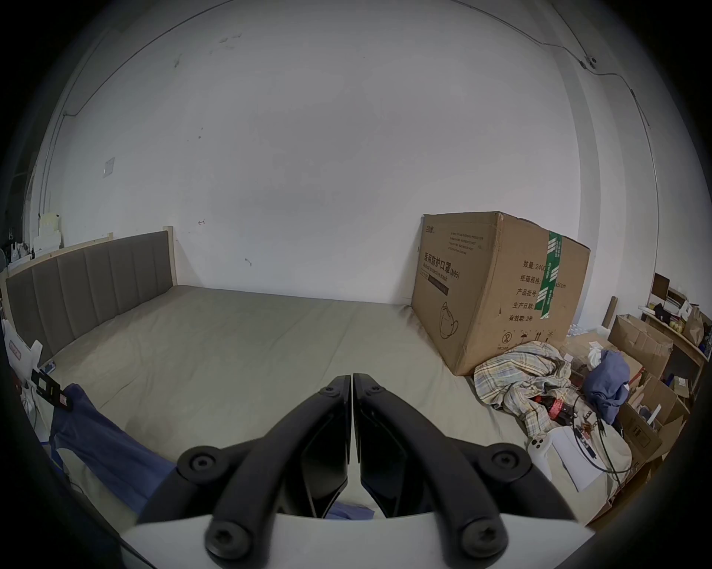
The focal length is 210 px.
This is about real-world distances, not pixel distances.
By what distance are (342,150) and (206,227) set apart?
2.903 feet

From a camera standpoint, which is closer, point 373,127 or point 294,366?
point 294,366

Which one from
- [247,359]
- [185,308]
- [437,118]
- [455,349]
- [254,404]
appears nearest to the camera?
[254,404]

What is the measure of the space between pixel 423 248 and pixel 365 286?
36.6 centimetres

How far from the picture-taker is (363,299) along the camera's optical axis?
116.4 cm

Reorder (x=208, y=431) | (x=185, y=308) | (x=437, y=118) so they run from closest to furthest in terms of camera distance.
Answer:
(x=208, y=431)
(x=185, y=308)
(x=437, y=118)

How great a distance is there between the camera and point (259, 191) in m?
0.97

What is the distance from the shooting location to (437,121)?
0.87 meters

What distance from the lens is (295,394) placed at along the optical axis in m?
0.46

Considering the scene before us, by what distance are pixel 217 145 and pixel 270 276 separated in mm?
862

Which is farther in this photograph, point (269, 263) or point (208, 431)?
point (269, 263)

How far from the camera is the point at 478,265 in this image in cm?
53.5

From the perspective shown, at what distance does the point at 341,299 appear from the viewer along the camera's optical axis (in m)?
1.16

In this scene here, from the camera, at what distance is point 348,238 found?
1061mm

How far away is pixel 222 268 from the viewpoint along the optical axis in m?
1.08

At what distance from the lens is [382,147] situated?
0.92 metres

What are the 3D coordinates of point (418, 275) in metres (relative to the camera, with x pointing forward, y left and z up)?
(1.082, -0.327, 0.051)

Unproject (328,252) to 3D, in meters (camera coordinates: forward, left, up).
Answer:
(1.078, 0.147, 0.172)

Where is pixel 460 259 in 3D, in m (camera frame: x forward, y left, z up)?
(0.642, -0.345, 0.086)

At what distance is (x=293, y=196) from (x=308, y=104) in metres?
0.54

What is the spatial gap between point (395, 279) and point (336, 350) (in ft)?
1.95

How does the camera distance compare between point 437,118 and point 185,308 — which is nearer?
point 185,308

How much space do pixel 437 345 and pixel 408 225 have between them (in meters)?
0.62
